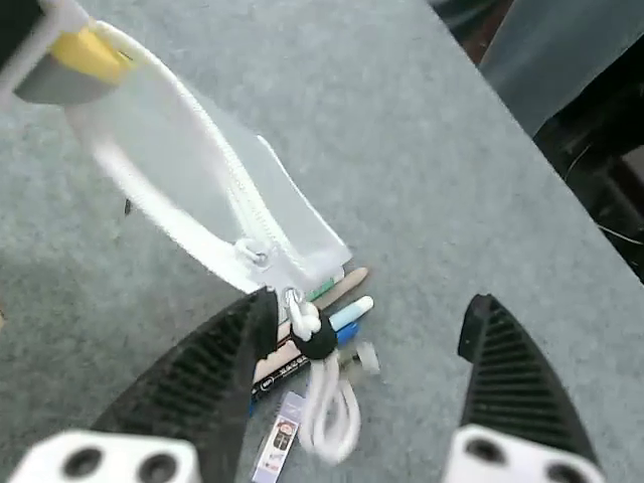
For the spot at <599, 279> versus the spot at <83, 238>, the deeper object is the spot at <599, 279>.
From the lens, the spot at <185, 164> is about 0.165 m away.
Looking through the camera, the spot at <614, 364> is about 0.420 m away.
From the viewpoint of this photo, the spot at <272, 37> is 0.415 m away.
